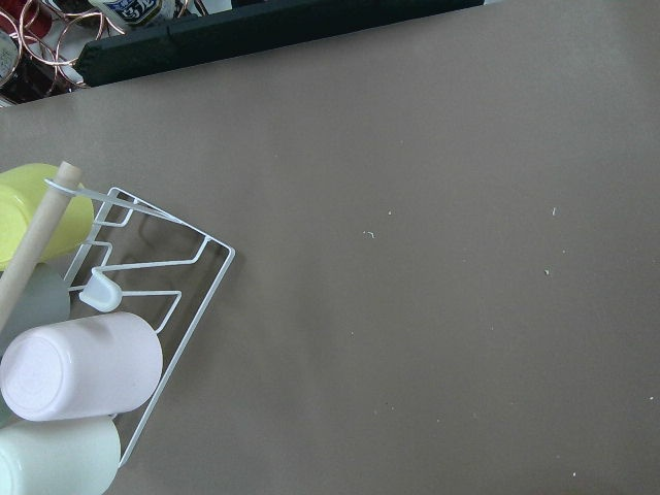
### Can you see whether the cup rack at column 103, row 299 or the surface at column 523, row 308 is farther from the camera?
The surface at column 523, row 308

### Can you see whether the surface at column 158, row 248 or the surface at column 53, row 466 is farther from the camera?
The surface at column 158, row 248

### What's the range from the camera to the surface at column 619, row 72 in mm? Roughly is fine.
433 mm

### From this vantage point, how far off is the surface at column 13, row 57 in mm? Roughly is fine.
477 mm

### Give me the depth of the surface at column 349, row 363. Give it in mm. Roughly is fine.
433 mm

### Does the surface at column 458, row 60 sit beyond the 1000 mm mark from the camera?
No

